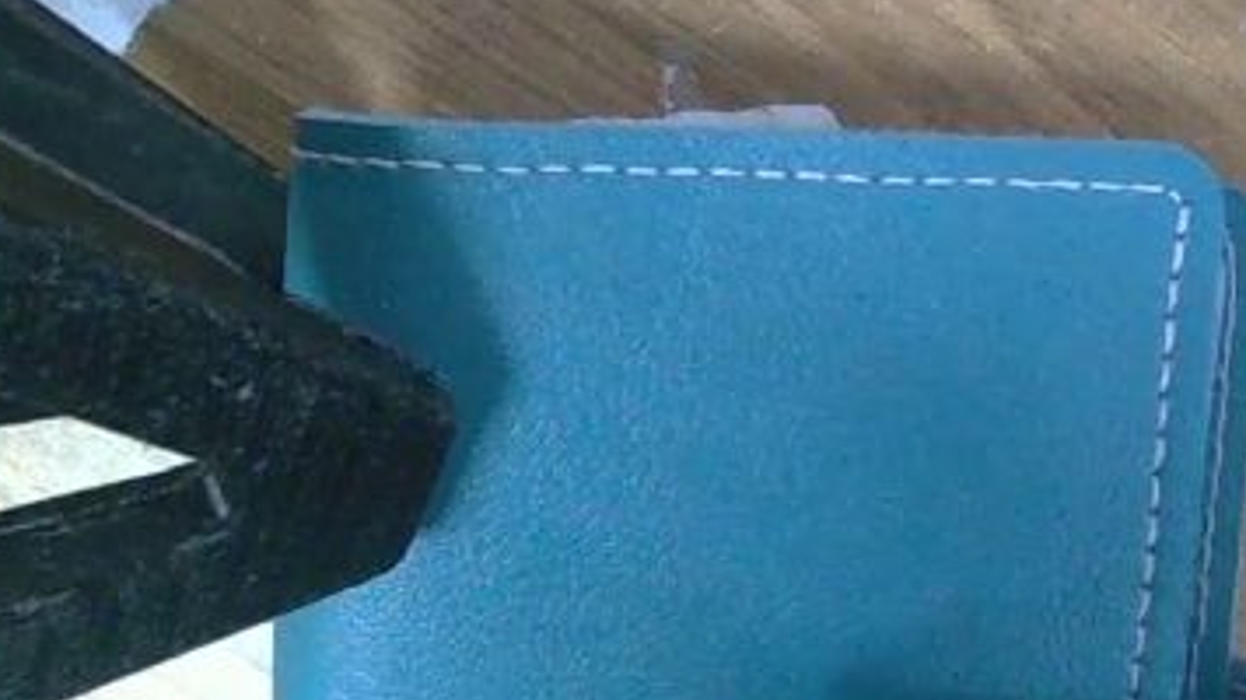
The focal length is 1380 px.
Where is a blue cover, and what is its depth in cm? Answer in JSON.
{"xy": [855, 432], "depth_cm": 10.1}
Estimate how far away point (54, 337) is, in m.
0.070
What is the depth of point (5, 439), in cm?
12.4
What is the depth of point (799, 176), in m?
0.098
